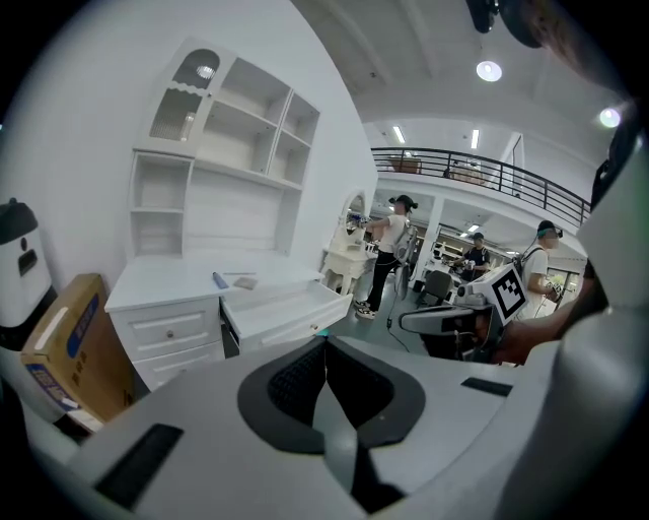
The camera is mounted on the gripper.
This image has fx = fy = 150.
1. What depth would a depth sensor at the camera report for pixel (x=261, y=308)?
Around 69.0 centimetres.
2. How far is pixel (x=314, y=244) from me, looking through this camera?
Around 170.5 centimetres.
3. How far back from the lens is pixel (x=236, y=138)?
Around 77.2 centimetres.
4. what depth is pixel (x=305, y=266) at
Around 103.9 centimetres.
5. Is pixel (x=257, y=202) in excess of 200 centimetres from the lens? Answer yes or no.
No.
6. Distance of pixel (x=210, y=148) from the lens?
Around 68.8 centimetres.
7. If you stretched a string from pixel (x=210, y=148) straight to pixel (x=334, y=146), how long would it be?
Around 118.9 centimetres.
